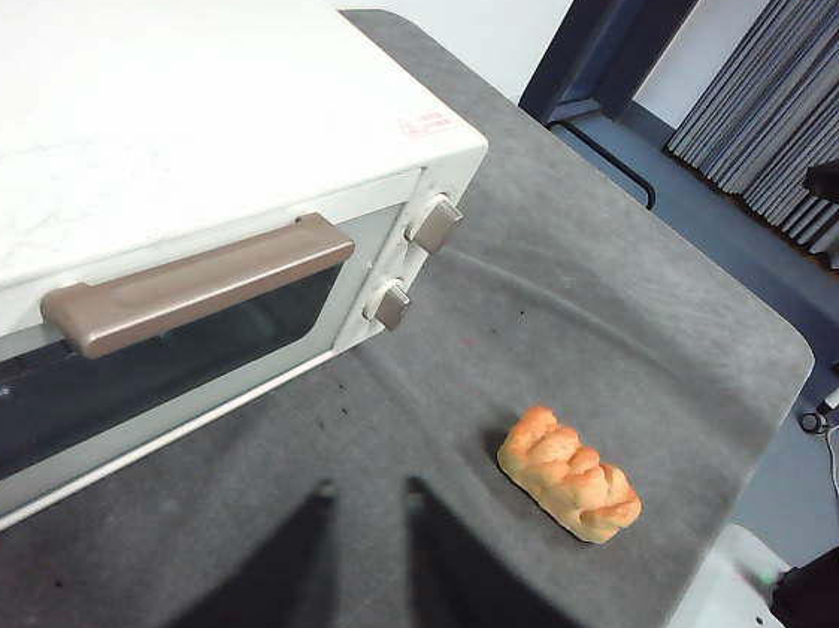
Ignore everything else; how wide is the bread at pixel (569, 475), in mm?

Around 56 millimeters, I'd say.

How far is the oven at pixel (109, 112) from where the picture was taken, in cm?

It's 29.2 centimeters away.

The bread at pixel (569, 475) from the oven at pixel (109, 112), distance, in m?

roughly 0.371 meters

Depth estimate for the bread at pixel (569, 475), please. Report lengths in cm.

Estimated at 48.1 centimeters.

